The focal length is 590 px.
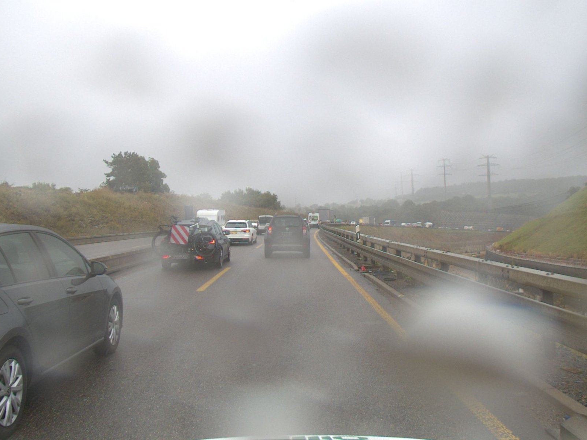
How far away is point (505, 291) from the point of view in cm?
680

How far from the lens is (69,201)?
60.5m

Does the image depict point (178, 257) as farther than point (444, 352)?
Yes

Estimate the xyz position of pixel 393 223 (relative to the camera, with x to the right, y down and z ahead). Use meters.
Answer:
(3.38, 0.13, 20.15)

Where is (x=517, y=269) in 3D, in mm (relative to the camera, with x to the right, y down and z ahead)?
(2721, 576, 7204)

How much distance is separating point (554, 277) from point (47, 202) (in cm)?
5261

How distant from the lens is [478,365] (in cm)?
624

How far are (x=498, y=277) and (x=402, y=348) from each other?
1.72 meters

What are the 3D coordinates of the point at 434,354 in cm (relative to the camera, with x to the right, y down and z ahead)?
(162, 147, 682)

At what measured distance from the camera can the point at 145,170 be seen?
1618 centimetres

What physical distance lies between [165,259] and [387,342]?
388 inches

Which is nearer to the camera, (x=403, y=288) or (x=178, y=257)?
(x=403, y=288)

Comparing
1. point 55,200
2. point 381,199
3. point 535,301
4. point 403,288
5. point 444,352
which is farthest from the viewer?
point 55,200

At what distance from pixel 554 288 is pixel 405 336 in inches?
92.3

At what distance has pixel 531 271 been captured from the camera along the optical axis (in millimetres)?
6547

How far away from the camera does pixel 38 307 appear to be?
457 centimetres

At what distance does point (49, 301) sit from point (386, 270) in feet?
40.3

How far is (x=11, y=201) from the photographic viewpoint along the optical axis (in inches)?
1877

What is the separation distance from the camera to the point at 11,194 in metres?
47.7

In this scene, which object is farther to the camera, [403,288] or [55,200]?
[55,200]

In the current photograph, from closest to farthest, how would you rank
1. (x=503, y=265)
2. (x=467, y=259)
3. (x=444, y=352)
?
(x=444, y=352)
(x=503, y=265)
(x=467, y=259)

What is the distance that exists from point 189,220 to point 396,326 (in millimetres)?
11054

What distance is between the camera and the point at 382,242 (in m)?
16.3
